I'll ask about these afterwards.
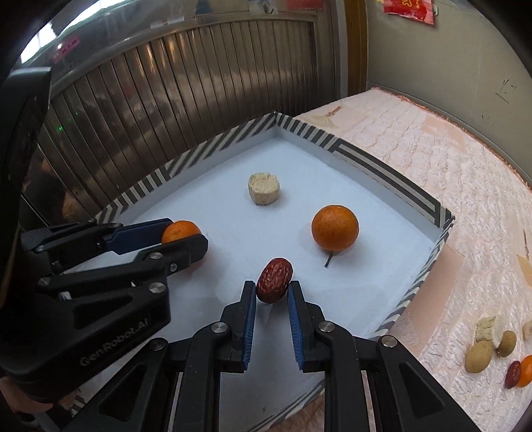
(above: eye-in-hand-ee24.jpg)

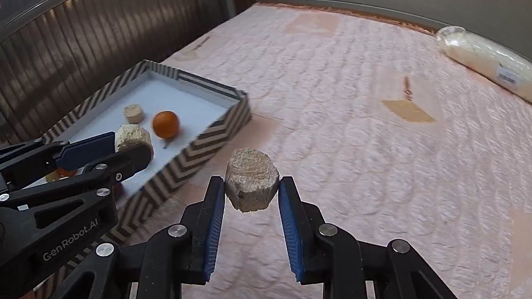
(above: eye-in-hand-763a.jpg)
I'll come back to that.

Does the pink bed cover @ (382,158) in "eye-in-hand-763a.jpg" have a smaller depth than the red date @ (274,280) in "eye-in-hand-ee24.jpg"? no
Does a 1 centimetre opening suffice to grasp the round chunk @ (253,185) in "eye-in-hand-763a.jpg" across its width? no
